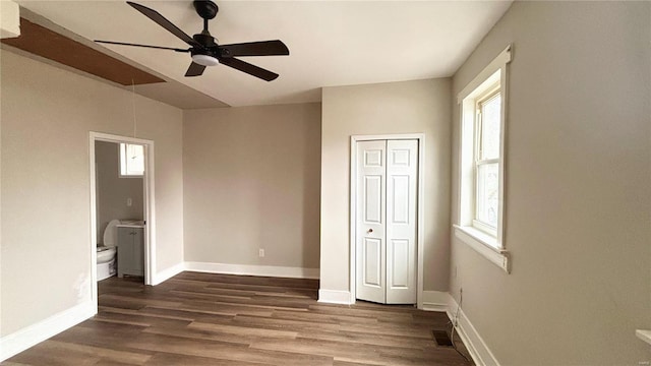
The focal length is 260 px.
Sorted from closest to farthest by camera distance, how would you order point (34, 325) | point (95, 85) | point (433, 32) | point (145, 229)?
point (433, 32)
point (34, 325)
point (95, 85)
point (145, 229)

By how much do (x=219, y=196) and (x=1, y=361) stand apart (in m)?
2.62

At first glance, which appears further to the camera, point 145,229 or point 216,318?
point 145,229

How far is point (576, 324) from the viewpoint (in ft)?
3.73

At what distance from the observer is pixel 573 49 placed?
1154 millimetres

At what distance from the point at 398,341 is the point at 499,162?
186 cm

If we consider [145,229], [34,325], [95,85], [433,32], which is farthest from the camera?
[145,229]

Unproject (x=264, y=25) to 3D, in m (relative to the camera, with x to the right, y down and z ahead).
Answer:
(-0.45, -1.18, 1.93)

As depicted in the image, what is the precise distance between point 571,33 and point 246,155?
3825 millimetres

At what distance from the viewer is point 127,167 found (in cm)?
423

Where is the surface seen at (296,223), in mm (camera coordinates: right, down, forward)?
(-455, 630, 4027)

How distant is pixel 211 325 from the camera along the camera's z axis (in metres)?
2.70

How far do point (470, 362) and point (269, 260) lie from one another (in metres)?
2.90

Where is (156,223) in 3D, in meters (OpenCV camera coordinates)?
(-2.51, 0.59, 3.80)

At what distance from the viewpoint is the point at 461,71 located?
267 cm

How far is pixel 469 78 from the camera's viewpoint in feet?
7.98

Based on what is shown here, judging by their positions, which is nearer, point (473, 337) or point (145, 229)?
point (473, 337)

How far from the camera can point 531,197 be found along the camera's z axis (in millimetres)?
1473

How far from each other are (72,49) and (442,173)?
3814mm

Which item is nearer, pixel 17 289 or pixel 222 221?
pixel 17 289

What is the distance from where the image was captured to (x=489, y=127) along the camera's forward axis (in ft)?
7.72

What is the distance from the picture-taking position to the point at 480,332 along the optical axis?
2121 mm

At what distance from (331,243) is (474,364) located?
178 cm
